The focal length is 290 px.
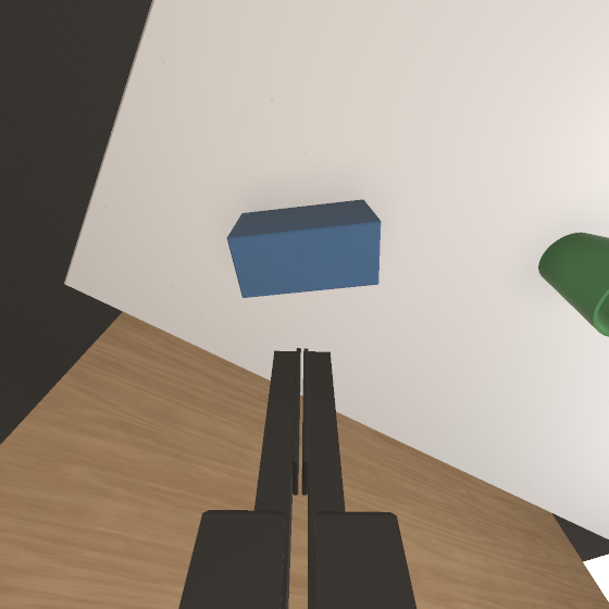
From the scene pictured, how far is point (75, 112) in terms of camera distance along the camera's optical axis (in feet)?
2.769

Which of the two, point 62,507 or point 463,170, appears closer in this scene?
point 463,170

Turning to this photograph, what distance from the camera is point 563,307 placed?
0.316m

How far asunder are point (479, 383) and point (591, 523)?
23.21 inches

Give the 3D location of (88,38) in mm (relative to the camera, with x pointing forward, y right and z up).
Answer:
(758, -567, 699)

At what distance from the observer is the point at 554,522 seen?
1299 millimetres

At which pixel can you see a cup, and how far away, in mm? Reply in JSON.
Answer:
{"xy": [581, 275], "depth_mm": 236}

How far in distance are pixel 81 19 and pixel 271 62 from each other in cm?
95.1

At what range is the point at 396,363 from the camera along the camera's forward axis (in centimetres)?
35.8

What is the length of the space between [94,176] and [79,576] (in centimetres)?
103.0

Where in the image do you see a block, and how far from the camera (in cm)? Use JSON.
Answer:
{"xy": [306, 248], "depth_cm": 20.5}

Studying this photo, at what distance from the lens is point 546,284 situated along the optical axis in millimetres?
300

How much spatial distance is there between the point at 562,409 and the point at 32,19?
1.417 meters

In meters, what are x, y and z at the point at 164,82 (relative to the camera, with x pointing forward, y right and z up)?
(0.206, -0.100, 0.159)

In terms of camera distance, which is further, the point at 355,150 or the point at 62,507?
the point at 62,507

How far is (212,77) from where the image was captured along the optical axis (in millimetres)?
205

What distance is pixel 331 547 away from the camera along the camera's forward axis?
58mm

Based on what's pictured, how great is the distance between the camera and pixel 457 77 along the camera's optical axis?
0.207 m

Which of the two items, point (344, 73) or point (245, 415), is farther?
point (245, 415)
